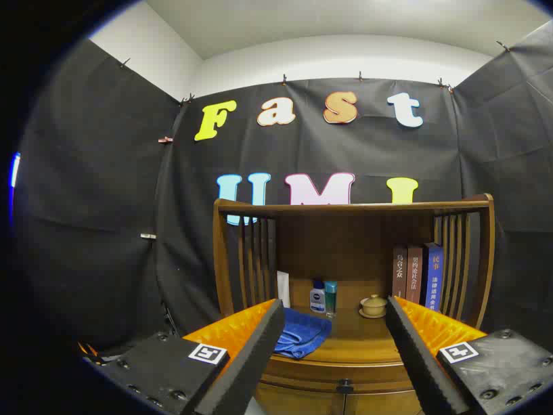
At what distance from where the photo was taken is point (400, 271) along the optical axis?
50.4cm

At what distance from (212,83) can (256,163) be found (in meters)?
1.354

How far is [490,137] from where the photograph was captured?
2.412ft

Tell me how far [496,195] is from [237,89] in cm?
206.5

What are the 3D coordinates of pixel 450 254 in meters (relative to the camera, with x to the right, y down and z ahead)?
(0.462, 0.152, 0.453)

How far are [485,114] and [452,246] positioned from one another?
112.4cm

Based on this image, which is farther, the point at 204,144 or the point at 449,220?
the point at 204,144

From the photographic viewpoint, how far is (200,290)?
1.388 metres

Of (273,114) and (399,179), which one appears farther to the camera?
(273,114)

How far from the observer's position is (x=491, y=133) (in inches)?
28.60

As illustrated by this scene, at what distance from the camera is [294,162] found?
136.0 centimetres

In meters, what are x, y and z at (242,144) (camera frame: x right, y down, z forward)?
(-0.254, -0.492, 1.482)

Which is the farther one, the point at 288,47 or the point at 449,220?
the point at 288,47

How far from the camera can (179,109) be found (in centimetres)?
173.8

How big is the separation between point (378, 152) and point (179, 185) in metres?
1.383

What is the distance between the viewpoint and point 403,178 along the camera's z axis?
1151mm

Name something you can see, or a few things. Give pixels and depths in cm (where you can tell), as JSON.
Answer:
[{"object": "countertop", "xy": [359, 344], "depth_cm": 43.0}, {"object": "small dark knob", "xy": [345, 385]}, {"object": "slatted wooden hutch", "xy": [352, 208], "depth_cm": 43.1}, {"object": "saucer", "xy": [366, 313], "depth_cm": 58.6}, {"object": "blue cloth", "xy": [303, 334], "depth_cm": 45.1}]

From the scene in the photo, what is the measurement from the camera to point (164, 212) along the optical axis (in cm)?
148.1
